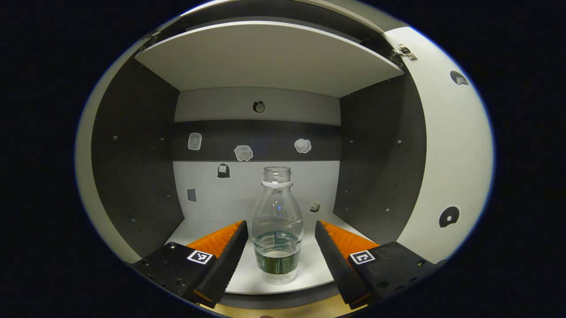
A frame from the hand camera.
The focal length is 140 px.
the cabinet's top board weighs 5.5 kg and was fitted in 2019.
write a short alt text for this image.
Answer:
fisheye view of a gripper facing a clear bottle inside a cabinet.
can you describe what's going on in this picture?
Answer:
a gripper with black and orange fingers is reaching toward a clear, uncapped bottle standing inside a cabinet. the cabinet has dark side walls, white boards above and below, and a light back panel with a dark stripe and several small stickers or patches. the view is a round fisheye one with black around it.
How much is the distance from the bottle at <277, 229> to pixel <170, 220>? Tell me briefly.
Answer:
~310 mm
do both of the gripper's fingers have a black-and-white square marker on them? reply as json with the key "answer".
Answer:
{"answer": "yes"}
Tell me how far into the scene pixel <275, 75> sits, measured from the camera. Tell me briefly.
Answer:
Around 271 mm.
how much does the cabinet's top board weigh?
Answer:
it weighs 5.5 kg.
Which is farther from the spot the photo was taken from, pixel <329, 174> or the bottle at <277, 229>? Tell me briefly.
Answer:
I think pixel <329, 174>.
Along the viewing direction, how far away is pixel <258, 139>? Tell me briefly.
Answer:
Around 343 mm.
